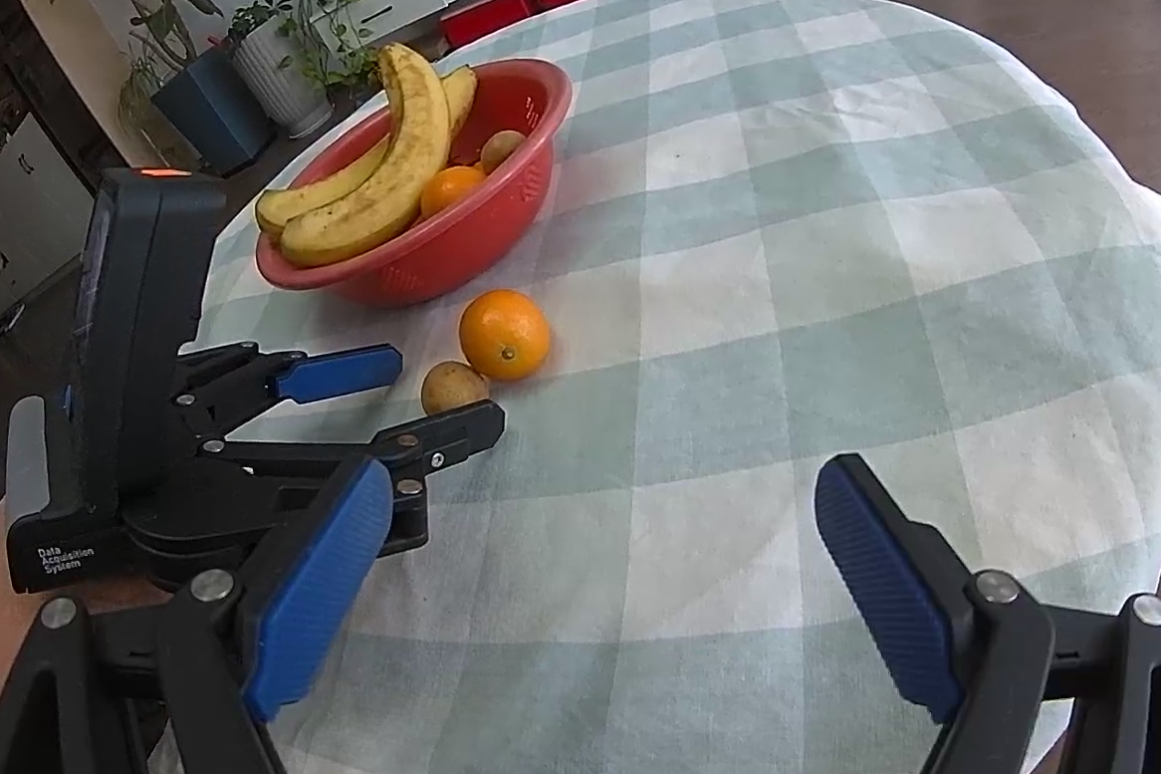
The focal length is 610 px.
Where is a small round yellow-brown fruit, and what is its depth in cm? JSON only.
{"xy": [450, 385], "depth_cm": 23.1}
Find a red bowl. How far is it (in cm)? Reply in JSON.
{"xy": [445, 249], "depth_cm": 26.8}
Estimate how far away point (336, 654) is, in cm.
18.1
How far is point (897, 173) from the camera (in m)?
0.248
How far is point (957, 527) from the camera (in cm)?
14.2
